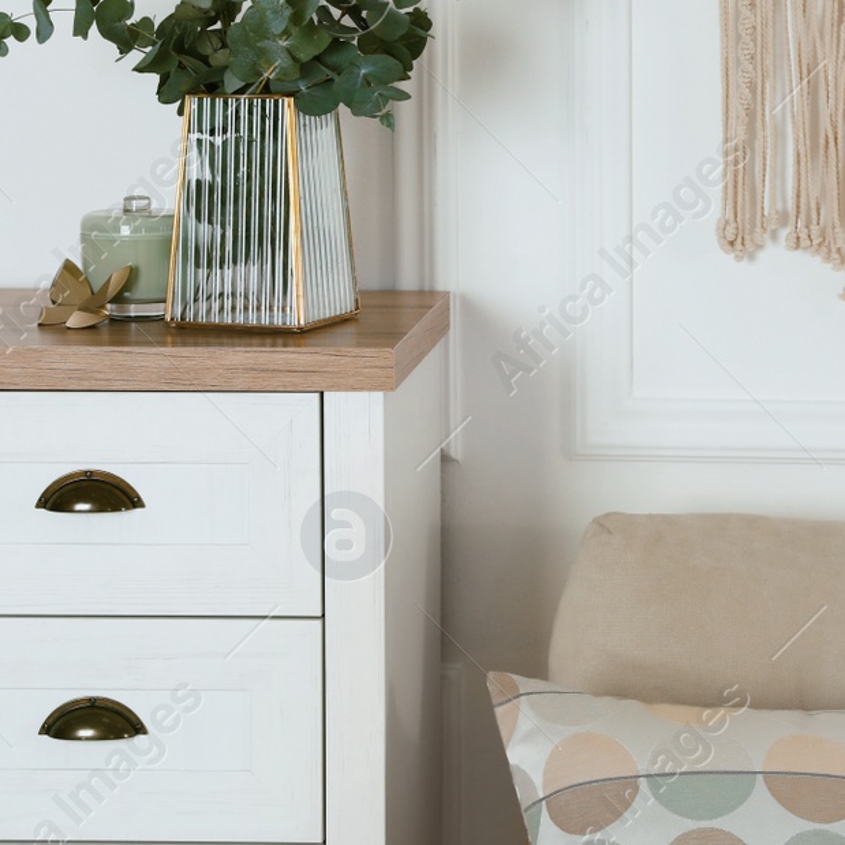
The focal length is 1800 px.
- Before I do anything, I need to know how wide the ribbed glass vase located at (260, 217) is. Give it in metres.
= 0.141
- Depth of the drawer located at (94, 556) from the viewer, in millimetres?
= 1404
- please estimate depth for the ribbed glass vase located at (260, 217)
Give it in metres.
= 1.482
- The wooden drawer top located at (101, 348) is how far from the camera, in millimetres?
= 1397
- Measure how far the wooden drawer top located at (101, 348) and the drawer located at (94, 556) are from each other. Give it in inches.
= 6.4
